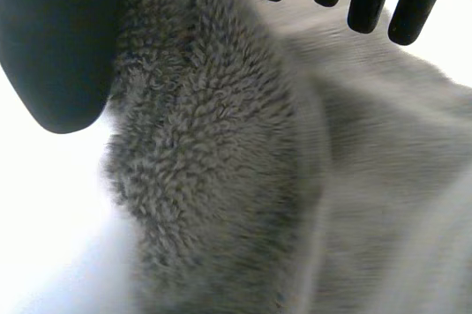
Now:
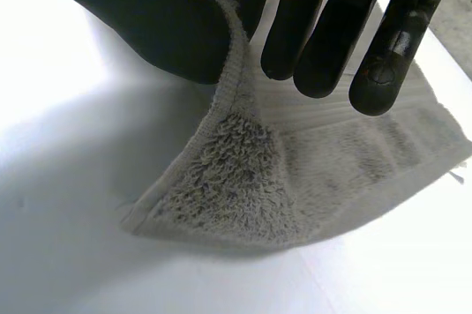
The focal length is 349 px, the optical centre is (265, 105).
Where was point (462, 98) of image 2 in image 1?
out of view
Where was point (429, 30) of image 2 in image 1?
out of view
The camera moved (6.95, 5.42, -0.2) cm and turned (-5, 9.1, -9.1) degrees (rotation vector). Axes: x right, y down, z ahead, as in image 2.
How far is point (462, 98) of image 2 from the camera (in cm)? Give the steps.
In image 1: out of view, so can't triangulate
Depth: about 53.5 cm
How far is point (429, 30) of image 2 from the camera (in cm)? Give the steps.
In image 1: out of view, so can't triangulate
Depth: about 61.3 cm
